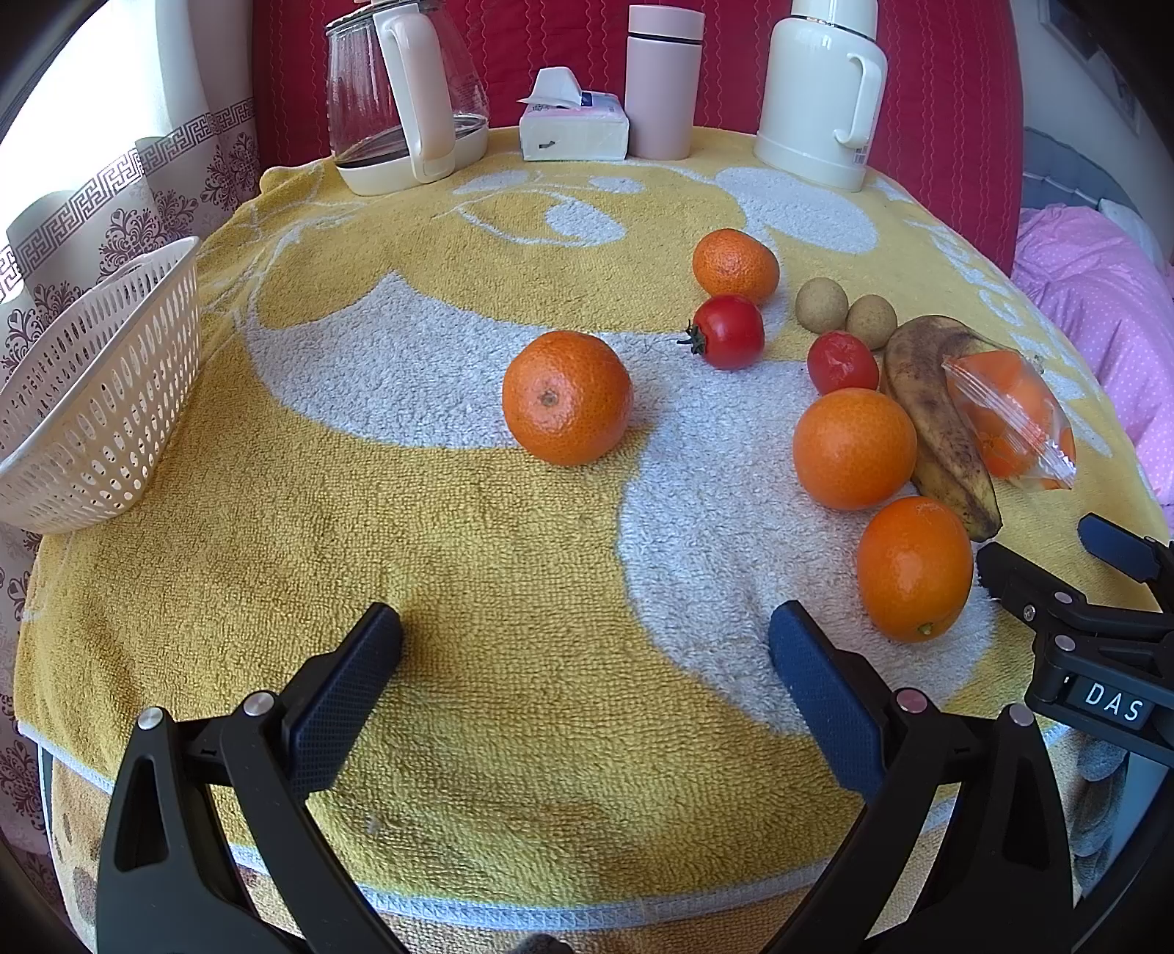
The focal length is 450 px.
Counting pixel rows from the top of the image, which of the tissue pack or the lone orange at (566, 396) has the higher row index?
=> the lone orange
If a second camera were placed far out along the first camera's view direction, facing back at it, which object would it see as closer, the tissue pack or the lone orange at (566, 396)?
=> the tissue pack
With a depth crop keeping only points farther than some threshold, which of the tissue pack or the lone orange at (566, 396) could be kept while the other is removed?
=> the tissue pack
